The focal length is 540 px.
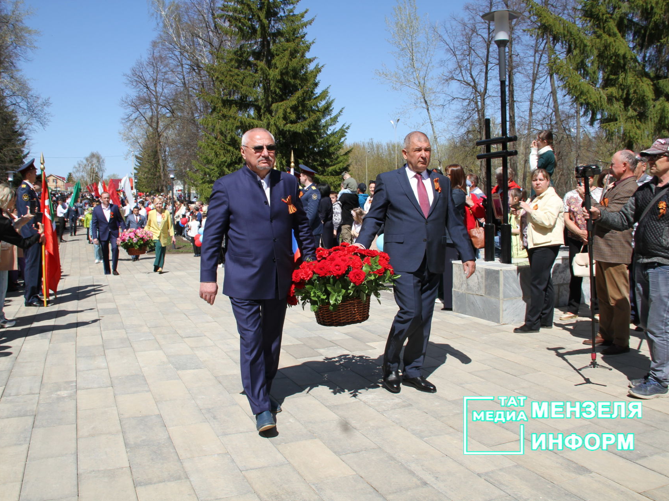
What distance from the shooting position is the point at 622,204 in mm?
5527

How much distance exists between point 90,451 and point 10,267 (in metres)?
4.85

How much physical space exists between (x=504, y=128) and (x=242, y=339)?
5428 mm

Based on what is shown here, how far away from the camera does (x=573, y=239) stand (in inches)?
294

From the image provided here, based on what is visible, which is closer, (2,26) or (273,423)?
(273,423)

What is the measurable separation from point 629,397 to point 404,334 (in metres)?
1.90

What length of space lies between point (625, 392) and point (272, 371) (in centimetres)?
298

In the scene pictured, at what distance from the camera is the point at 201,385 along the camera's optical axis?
16.5 feet

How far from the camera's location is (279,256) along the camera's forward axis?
414 cm

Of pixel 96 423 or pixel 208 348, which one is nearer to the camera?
pixel 96 423

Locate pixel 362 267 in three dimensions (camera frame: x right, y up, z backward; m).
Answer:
(0.22, -0.13, -4.29)

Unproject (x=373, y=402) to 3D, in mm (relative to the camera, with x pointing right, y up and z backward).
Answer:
(321, -1266, -4504)

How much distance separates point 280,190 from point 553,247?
400 cm

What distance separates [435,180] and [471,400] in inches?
75.0

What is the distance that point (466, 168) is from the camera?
3329 centimetres

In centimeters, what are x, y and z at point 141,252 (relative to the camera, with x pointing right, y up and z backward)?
(-542, -6, -1523)

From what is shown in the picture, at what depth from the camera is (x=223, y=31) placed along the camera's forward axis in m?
27.9

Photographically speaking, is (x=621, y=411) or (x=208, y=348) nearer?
(x=621, y=411)

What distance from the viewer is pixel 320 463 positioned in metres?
3.42

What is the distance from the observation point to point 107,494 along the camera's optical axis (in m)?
3.09

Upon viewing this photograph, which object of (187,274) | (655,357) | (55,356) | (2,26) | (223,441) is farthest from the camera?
(2,26)

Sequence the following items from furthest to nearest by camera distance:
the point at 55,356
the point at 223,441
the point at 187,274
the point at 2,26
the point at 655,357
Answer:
the point at 2,26 → the point at 187,274 → the point at 55,356 → the point at 655,357 → the point at 223,441

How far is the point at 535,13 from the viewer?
21.0m
